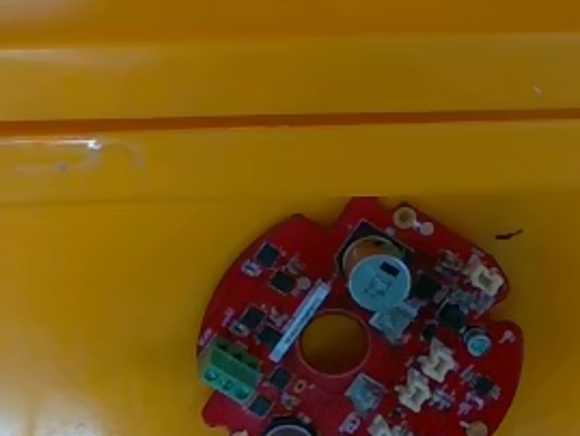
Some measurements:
Q1. Is the circuit board more than 6.2 in wide, edge to edge?
A1. No.

Q2. What's the camera depth reading for the circuit board? (in inches) Tell me briefly.
A2. The distance between the lens and the circuit board is 9.5 in.

